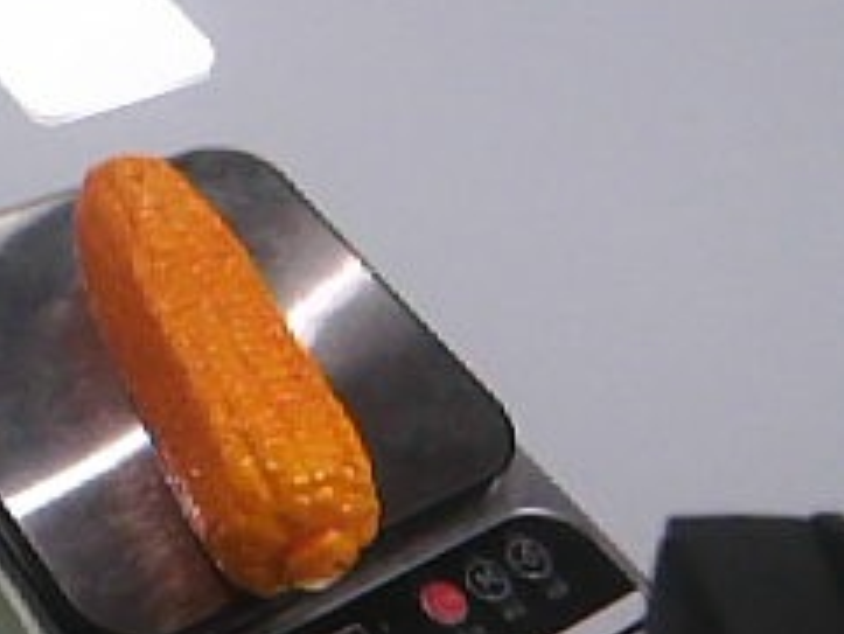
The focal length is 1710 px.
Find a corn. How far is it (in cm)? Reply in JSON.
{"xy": [264, 457], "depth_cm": 38.4}
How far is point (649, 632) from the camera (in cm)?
11.0
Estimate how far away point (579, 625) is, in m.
0.43
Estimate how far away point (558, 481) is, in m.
0.49
